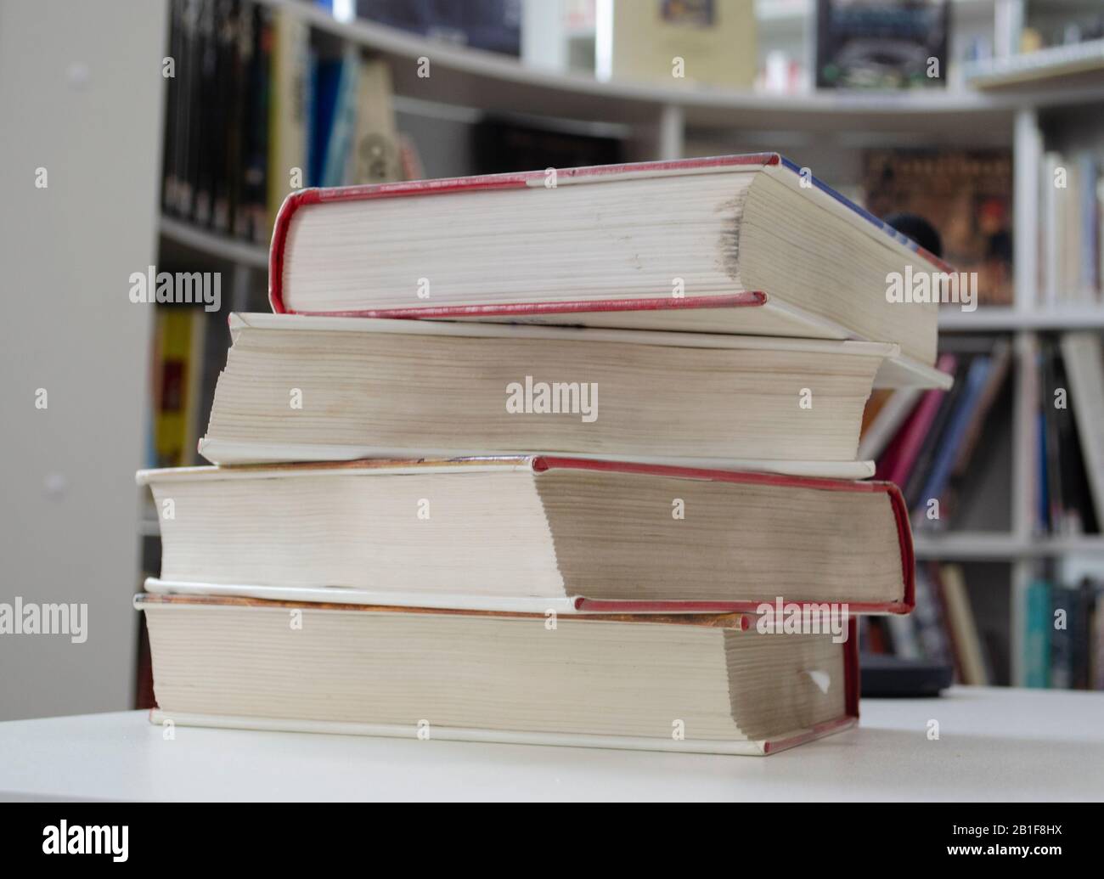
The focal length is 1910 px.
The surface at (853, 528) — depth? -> About 72.5 centimeters
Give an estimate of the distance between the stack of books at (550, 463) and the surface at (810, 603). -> About 12.3 centimeters
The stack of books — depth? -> About 64.7 centimeters
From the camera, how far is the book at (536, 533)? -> About 65.9 centimeters
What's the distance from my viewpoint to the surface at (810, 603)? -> About 70.3 centimeters
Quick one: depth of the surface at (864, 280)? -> About 71.8 centimeters
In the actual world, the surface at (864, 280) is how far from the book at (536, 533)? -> About 16.5 centimeters
